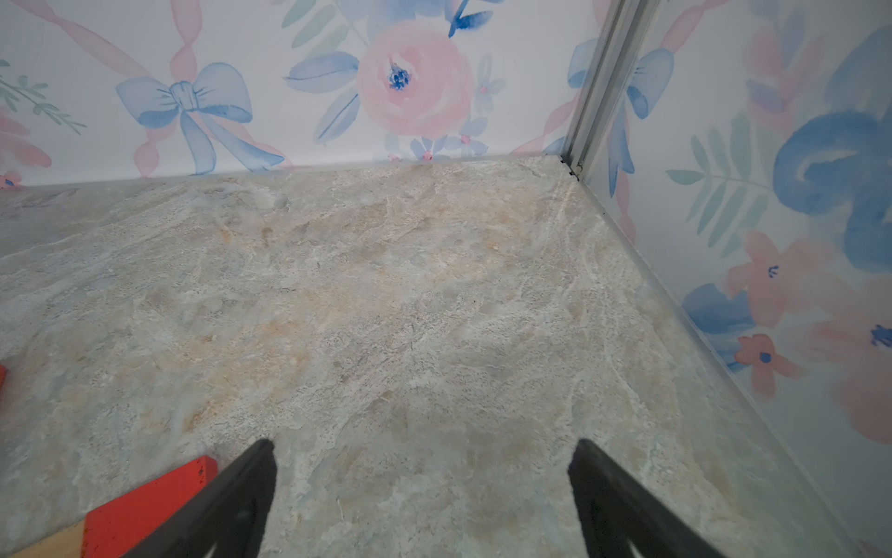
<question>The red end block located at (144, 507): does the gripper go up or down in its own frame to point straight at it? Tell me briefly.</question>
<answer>It's down.</answer>
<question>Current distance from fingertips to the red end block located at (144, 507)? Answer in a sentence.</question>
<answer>From the fingertips, the distance to the red end block located at (144, 507) comes to 7.5 inches.</answer>
